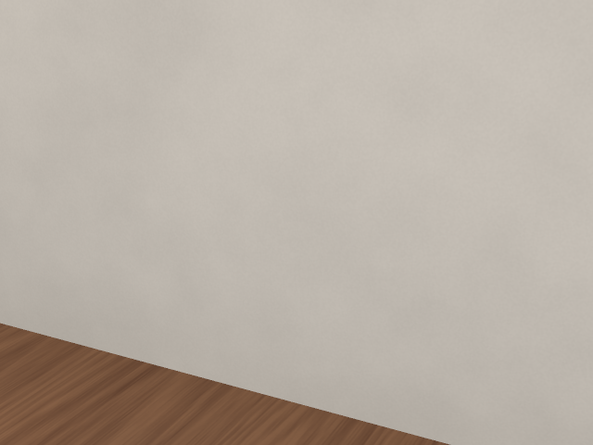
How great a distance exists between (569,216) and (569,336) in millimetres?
34

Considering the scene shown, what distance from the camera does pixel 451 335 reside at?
212mm

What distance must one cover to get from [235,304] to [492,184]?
9.2 centimetres

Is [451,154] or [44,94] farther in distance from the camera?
[44,94]

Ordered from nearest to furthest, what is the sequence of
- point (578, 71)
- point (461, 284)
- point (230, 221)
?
point (578, 71) → point (461, 284) → point (230, 221)

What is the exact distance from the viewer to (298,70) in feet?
0.668

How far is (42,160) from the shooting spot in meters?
0.253

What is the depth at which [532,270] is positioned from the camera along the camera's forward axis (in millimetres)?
196

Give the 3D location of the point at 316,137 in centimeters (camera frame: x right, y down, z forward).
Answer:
(0.6, -2.3, 20.8)

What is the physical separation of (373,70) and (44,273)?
0.147 metres

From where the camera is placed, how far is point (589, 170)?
181 mm

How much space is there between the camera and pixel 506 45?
179mm

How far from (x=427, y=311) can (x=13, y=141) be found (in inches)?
5.88

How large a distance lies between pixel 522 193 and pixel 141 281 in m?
0.129

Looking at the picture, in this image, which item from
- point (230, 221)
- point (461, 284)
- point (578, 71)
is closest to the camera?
point (578, 71)

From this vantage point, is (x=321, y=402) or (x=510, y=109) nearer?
(x=510, y=109)

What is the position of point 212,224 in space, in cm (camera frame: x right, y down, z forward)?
(-2.6, 0.1, 23.3)

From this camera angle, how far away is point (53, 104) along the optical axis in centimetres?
24.3

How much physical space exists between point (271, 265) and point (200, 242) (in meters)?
0.025

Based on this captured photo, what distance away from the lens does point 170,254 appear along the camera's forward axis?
244 mm

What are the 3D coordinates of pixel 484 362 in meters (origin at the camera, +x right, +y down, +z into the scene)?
(0.053, 0.039, 0.211)

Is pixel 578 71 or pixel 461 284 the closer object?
pixel 578 71

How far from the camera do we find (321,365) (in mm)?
235
